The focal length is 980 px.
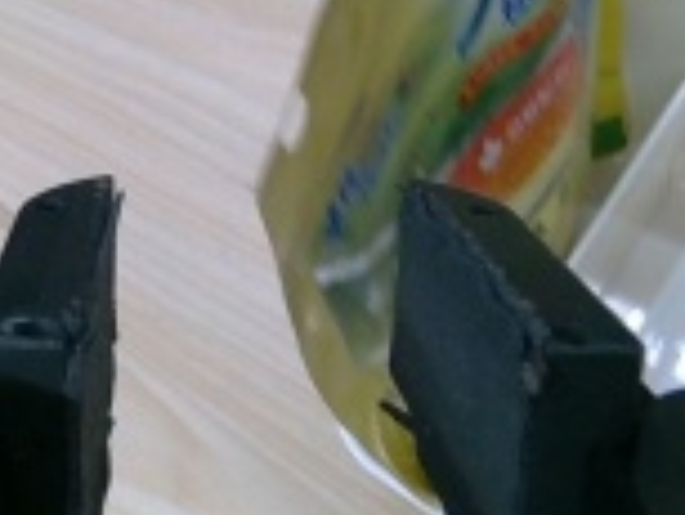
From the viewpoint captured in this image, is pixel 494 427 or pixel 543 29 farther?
pixel 543 29

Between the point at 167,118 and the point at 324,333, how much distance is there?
0.23 meters

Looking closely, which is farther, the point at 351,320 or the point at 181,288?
the point at 181,288

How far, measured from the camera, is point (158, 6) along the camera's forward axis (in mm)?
404

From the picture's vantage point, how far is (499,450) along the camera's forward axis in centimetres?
8.2

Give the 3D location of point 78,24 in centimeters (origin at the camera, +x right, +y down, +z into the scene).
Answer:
(-11.6, -10.2, 41.0)

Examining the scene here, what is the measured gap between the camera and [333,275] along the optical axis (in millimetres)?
159

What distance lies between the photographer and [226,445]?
1.069 feet

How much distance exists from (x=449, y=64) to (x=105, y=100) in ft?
0.81

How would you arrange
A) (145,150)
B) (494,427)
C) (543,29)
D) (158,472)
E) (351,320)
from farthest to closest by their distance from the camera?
(145,150) → (158,472) → (543,29) → (351,320) → (494,427)

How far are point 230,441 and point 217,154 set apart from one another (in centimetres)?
10.9

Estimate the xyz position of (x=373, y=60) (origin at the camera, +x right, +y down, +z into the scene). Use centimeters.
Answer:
(0.4, -3.0, 15.1)

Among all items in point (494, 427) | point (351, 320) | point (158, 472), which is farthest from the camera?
point (158, 472)

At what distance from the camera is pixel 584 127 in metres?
0.24

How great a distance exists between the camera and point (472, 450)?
87mm

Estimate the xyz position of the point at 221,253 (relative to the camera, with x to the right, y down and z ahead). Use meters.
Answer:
(-0.045, -0.002, 0.353)

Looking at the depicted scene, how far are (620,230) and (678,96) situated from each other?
38 mm

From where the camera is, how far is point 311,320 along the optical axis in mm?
160

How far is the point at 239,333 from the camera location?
13.38 inches

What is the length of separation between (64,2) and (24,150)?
76 mm

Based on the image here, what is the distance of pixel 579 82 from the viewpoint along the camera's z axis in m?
0.22

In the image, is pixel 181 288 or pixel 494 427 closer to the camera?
pixel 494 427

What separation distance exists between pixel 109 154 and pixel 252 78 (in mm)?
65
